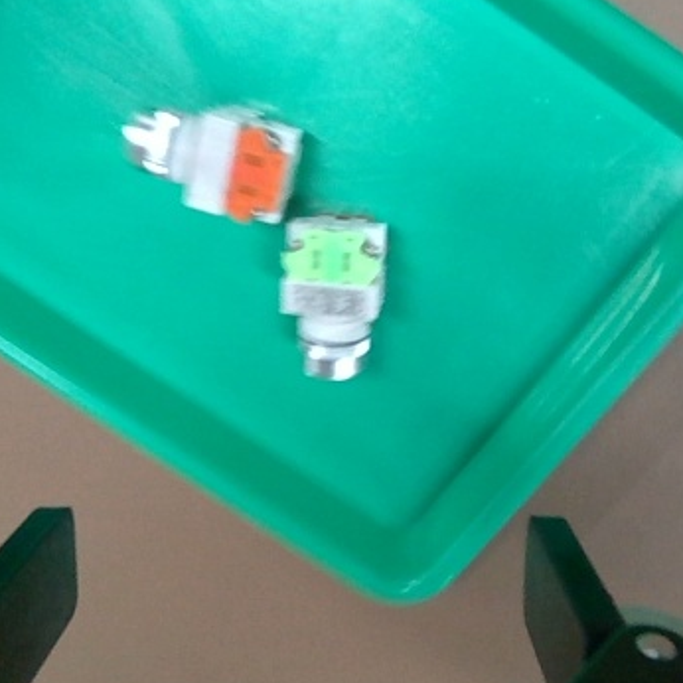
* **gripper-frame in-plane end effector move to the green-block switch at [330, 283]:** 3mm to the right, 46mm up.
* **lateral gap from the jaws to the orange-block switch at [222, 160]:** 38mm to the left.
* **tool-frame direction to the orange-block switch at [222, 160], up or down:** Up.
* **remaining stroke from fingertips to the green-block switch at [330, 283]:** 134mm.
